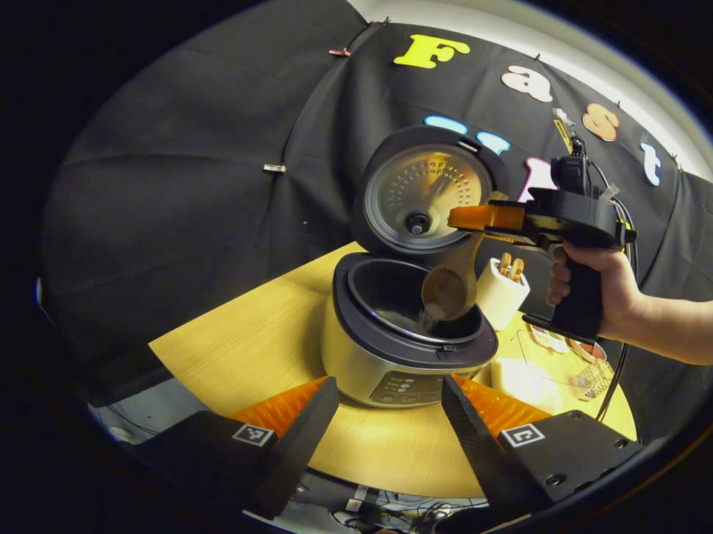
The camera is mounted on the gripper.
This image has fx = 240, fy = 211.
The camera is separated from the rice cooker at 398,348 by 8.4 inches.
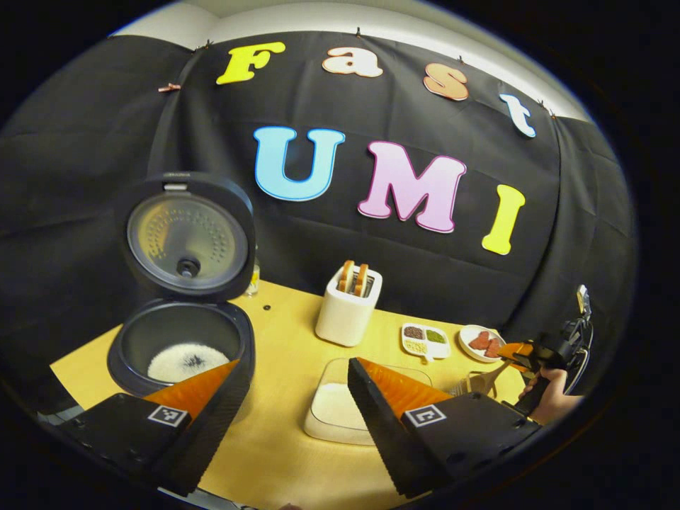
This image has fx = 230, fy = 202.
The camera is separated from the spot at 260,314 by 23.5 inches.
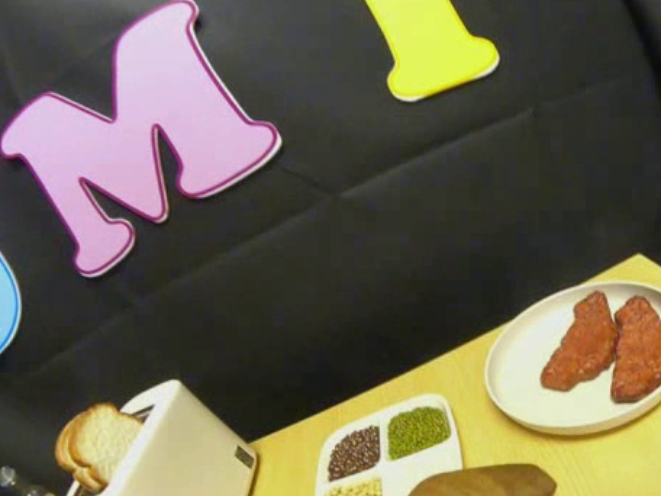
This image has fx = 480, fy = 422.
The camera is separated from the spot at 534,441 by 13.0 inches.
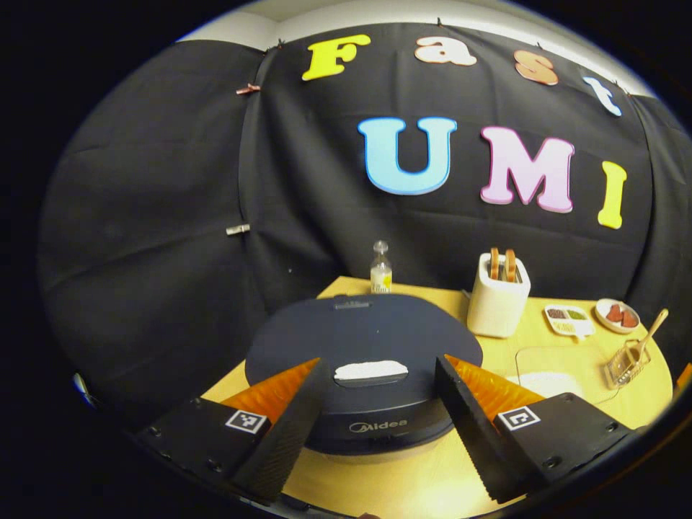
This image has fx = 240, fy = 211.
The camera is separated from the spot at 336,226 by 31.1 inches.
